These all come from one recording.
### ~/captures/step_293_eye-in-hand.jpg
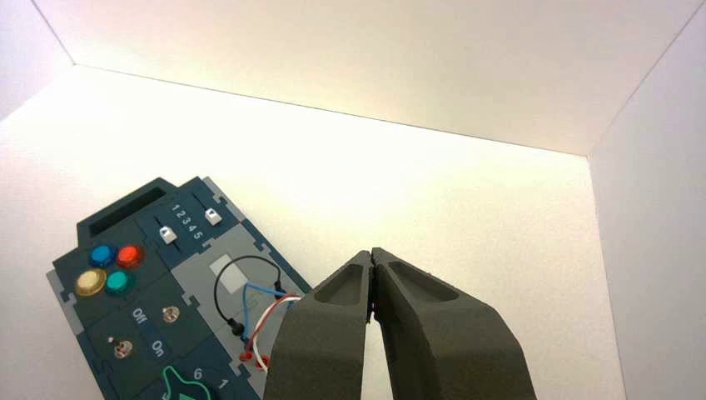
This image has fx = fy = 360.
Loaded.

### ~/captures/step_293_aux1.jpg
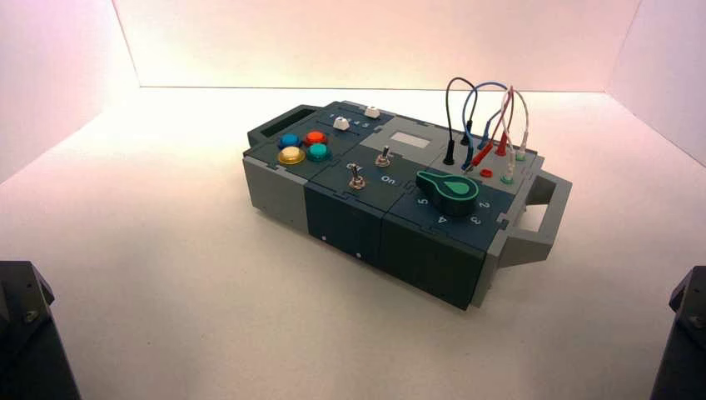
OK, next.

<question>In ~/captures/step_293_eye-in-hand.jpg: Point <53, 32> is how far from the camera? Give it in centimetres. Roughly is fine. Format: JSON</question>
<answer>{"estimate_cm": 75}</answer>
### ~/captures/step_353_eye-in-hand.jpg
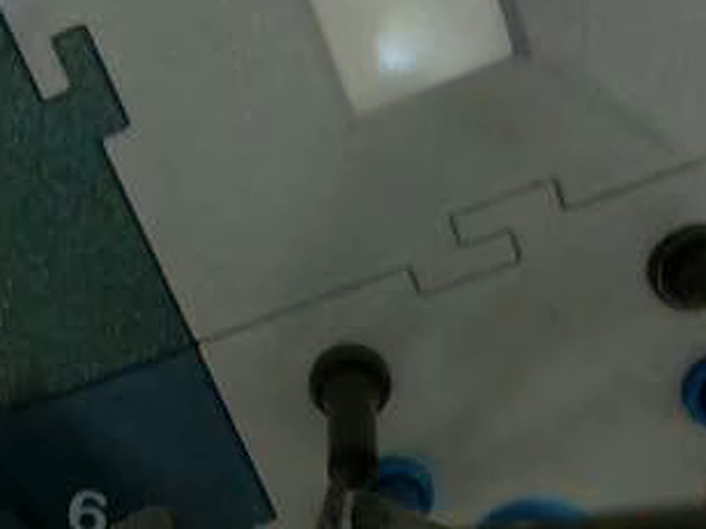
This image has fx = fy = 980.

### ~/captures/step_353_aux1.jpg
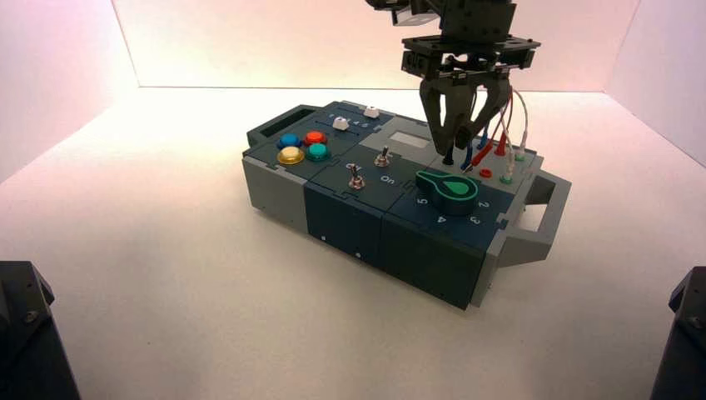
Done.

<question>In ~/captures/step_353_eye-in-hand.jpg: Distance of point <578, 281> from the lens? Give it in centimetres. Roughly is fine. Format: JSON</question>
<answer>{"estimate_cm": 16}</answer>
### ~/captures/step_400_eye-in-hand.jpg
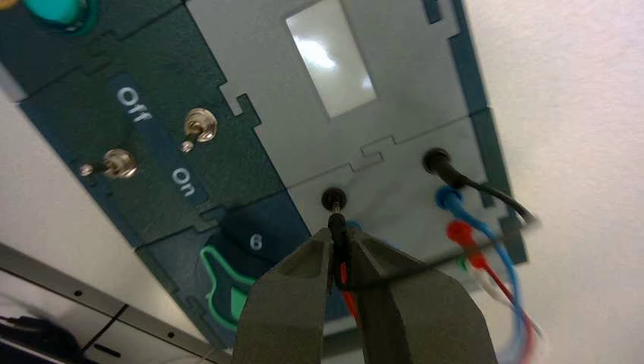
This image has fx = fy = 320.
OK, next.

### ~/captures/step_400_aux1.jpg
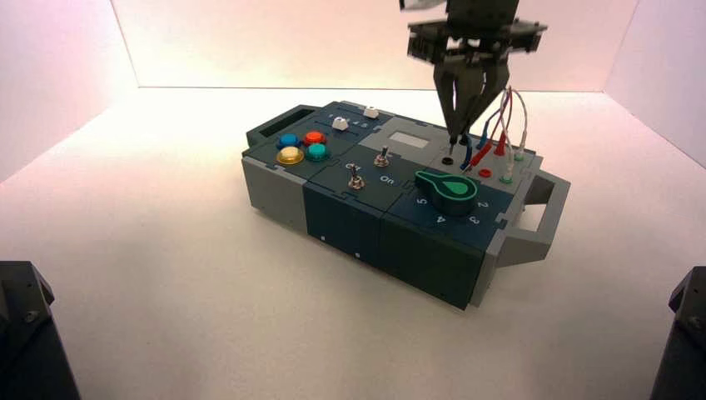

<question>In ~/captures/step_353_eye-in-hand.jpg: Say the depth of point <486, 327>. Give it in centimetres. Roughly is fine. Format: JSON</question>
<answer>{"estimate_cm": 16}</answer>
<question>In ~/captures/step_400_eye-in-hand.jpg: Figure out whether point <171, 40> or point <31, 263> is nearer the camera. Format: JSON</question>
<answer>{"estimate": "point <171, 40>"}</answer>
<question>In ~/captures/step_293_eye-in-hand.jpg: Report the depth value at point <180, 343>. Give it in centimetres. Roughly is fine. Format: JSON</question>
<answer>{"estimate_cm": 37}</answer>
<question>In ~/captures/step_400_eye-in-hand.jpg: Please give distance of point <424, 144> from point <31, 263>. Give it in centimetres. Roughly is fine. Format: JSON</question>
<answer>{"estimate_cm": 56}</answer>
